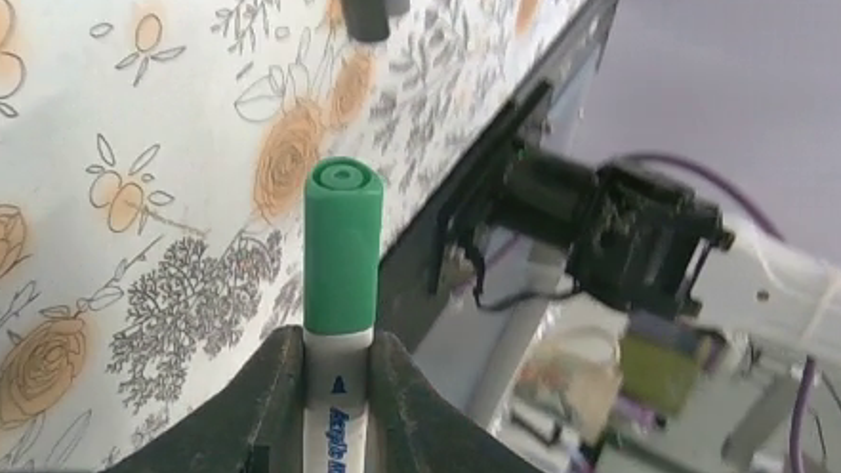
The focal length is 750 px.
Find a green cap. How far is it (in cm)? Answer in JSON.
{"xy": [342, 189], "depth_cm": 11.6}
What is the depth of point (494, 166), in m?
0.483
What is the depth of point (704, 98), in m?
0.710
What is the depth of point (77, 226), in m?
0.169
